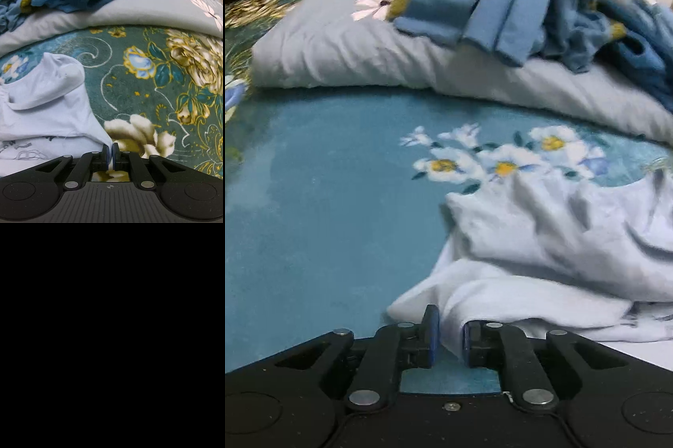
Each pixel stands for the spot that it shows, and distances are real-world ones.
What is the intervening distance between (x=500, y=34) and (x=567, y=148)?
15.5 centimetres

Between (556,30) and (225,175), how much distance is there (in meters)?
0.434

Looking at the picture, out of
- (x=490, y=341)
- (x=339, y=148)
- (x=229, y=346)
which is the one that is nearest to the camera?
(x=490, y=341)

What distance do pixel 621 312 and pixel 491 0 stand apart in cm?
31.8

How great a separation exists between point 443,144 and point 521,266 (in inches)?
6.56

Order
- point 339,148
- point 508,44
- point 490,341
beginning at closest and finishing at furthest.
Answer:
point 490,341 → point 508,44 → point 339,148

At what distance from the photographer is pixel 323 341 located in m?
0.085

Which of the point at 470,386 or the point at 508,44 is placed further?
the point at 508,44

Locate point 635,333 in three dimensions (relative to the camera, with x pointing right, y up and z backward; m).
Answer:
(0.147, -0.084, -0.188)

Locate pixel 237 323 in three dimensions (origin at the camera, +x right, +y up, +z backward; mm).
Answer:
(-193, -87, -208)

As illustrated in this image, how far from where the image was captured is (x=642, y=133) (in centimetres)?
34.1

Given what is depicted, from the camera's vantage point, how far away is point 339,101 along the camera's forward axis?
33.3 cm

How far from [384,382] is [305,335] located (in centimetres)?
19.0

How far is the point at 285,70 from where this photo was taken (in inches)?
11.45

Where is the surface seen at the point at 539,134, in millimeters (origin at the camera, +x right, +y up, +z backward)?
(108, 108, -333)

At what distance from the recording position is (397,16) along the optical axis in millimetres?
314

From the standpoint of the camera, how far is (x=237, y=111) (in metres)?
0.324

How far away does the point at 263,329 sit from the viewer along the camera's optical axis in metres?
0.210

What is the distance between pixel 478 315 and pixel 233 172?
31.8 centimetres

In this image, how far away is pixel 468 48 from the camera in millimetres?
302

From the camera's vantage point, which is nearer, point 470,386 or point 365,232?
point 470,386

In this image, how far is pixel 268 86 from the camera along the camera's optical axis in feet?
1.051
